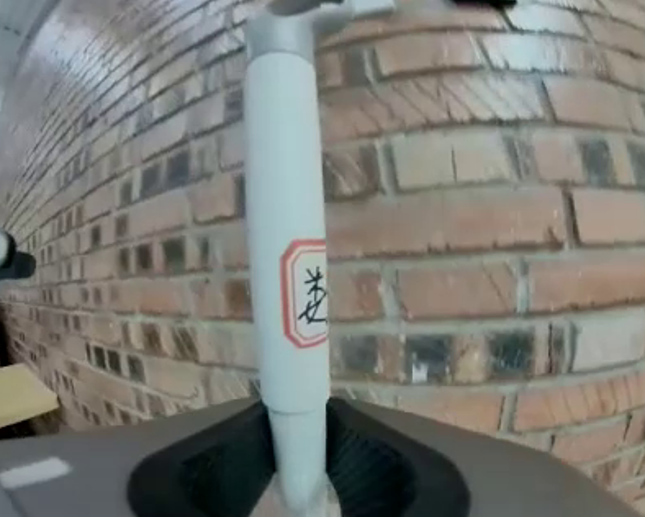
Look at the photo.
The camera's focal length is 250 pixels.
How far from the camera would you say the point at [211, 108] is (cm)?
29.1 cm, roughly.
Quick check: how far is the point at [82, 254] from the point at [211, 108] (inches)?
Around 16.0 in, point to point.
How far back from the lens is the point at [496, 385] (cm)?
It's about 19.5 cm away.
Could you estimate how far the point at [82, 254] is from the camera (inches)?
Looks like 15.1 in.
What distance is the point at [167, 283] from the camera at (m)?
0.305 m.
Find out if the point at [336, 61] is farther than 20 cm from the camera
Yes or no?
Yes
